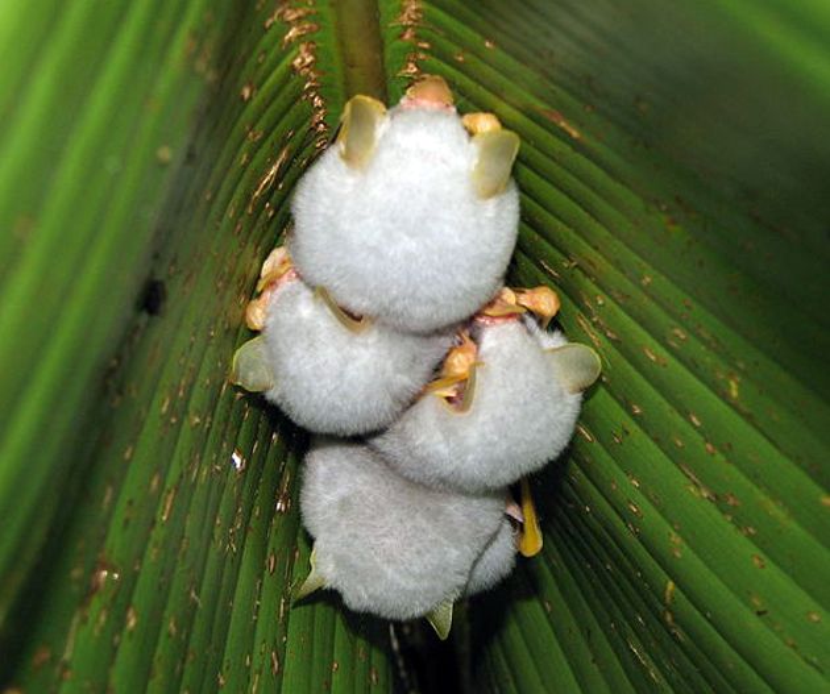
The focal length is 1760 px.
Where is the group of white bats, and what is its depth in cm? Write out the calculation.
Position in the image: (414, 357)
Edge pixels: (406, 92), (442, 634)
Size in pixels = √((442 - 406)² + (634 - 92)²) = 543 px
Real size ≈ 9.7 cm
Depth = focal length × real size / size in pixels = 1760 × 9.7 / 543 = 31.4 cm
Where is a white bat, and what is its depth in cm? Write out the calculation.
Position in the image: (410, 212)
Edge pixels: (360, 312), (449, 94)
Size in pixels = √((449 - 360)² + (312 - 94)²) = 235 px
Real size ≈ 3.9 cm
Depth = focal length × real size / size in pixels = 1760 × 3.9 / 235 = 29.2 cm
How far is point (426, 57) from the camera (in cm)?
32.3
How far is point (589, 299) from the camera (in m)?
0.325
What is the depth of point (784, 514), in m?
0.307
